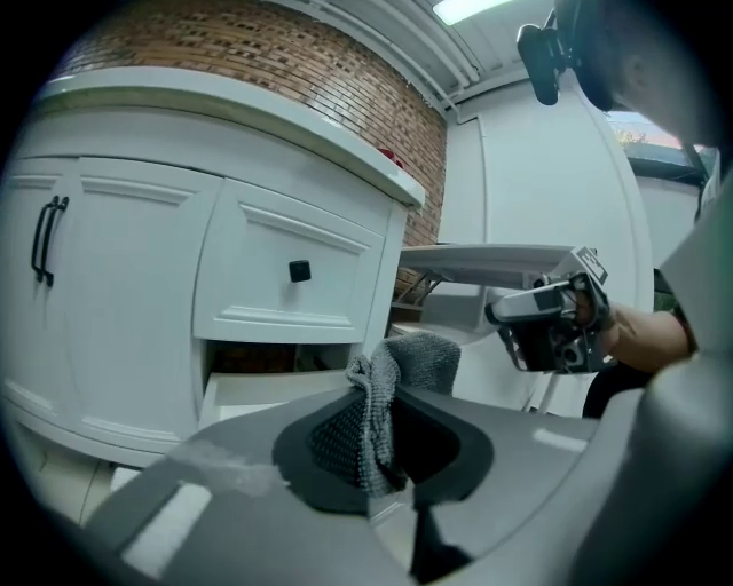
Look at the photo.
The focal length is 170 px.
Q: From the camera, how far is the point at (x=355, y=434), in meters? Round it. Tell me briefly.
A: In camera coordinates, the point at (x=355, y=434) has a depth of 0.08 m.
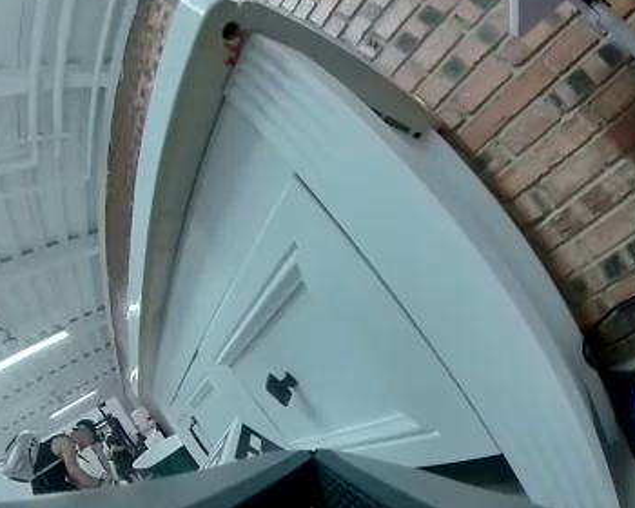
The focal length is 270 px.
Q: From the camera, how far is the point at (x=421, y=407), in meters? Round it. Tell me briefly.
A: In camera coordinates, the point at (x=421, y=407) has a depth of 0.15 m.
